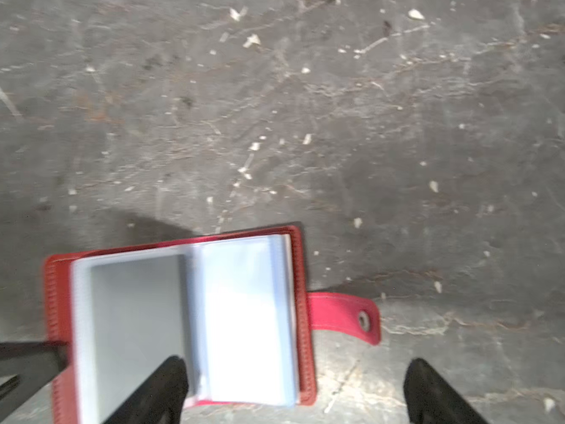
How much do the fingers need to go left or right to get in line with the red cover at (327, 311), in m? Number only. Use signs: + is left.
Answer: -0.021
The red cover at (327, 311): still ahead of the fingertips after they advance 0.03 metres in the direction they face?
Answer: yes
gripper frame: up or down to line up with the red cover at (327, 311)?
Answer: down
